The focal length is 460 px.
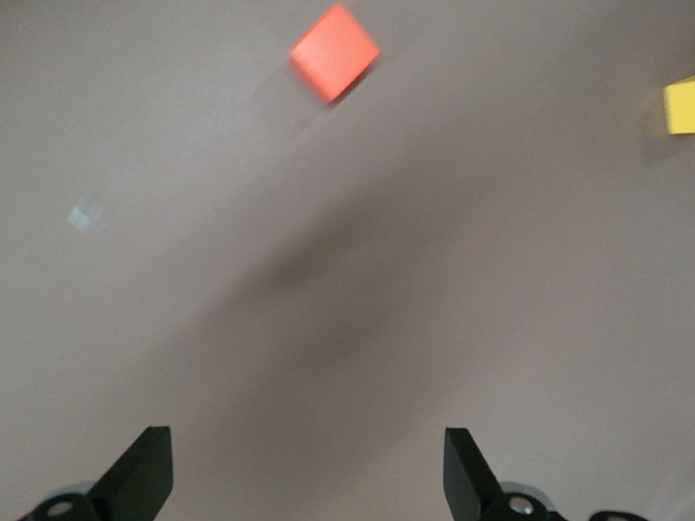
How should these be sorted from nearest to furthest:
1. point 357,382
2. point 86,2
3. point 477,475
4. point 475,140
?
point 477,475, point 86,2, point 475,140, point 357,382

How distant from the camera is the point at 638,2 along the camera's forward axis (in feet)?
1.437

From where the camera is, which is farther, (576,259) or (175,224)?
(576,259)

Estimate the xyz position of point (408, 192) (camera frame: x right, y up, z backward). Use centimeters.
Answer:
(5.8, 6.4, -43.6)

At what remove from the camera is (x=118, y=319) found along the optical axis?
410 millimetres

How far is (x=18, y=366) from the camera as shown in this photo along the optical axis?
1.321 ft

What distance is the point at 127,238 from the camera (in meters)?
0.397

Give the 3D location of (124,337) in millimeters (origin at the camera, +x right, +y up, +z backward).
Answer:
(-204, -70, -415)

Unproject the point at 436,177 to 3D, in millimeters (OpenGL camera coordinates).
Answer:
(84, 78, -437)

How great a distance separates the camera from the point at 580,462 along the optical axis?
0.550 meters

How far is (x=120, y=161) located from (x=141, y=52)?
3.49 inches

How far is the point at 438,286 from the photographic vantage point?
1.519 ft

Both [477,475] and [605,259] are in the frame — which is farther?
[605,259]

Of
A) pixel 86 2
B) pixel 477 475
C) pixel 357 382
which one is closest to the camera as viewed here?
pixel 477 475

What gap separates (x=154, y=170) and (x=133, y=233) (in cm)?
5.8

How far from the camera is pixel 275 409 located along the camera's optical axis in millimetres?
459

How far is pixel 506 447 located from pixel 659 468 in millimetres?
224

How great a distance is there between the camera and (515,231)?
466 mm

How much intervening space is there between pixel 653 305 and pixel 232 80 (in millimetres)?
503

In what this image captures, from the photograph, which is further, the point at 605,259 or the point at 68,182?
the point at 605,259

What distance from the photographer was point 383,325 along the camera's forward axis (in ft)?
1.513

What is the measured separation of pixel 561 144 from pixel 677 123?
12.6 centimetres

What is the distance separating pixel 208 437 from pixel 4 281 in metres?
0.231
